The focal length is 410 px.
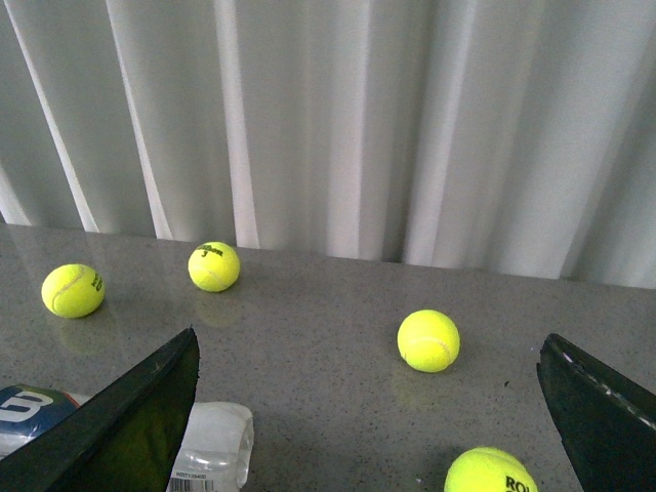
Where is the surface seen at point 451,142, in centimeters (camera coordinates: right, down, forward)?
(16.4, -14.4, 54.3)

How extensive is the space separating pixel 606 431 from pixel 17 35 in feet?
2.370

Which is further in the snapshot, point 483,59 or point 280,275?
point 280,275

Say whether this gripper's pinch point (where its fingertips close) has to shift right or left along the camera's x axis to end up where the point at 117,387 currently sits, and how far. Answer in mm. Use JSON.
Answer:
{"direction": "left", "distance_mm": 48}

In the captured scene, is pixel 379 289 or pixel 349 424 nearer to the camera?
pixel 349 424

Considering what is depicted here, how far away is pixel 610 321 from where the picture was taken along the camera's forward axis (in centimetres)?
54.7

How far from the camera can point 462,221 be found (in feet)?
2.020

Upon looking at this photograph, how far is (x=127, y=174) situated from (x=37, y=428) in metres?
0.505

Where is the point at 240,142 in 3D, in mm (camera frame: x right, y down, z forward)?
(-126, -155, 585)

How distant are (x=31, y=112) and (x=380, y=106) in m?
0.540

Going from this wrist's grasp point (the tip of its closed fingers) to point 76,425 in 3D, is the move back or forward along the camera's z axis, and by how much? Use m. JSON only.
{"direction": "back", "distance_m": 0.034}

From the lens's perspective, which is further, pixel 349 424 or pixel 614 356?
pixel 614 356

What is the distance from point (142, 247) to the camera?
68.4 centimetres

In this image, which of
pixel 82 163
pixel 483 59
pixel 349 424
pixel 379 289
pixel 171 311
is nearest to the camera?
pixel 349 424

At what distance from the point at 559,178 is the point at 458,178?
0.135m

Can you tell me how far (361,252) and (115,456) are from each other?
1.999 feet

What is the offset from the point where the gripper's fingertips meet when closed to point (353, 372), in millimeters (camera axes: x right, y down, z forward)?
(20, 114, 358)

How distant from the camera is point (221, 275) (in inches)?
21.88

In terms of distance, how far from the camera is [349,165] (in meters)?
0.594

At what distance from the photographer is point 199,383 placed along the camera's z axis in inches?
17.36

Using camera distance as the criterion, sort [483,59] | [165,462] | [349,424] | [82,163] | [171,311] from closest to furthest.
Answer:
[165,462], [349,424], [483,59], [171,311], [82,163]

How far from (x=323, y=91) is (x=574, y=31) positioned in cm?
31.1

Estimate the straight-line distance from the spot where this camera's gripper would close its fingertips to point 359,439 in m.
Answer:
0.326

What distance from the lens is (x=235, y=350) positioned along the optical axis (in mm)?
487

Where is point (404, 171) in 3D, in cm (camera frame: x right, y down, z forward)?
(11.4, -11.9, 61.2)

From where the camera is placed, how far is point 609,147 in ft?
1.778

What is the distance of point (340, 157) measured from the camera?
0.596 metres
